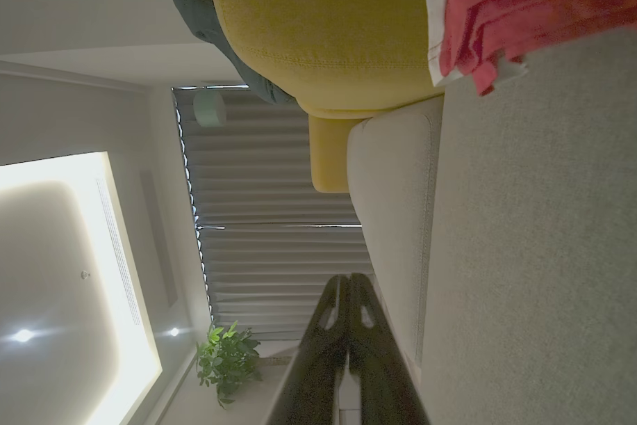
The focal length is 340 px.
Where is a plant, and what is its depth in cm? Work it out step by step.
Pixel: (229, 356)
Edges: (200, 382), (253, 340)
Size in the image = √((253 − 200)² + (382 − 340)²) = 68 px
Actual size ≈ 73.3 cm
Distance from the camera = focal length × actual size ÷ size in the image = 340 × 73.3 ÷ 68 = 366.5 cm
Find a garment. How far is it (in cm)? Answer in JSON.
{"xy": [204, 22], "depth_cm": 97.3}
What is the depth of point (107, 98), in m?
2.872
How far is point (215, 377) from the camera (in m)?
3.585
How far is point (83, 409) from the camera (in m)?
2.530
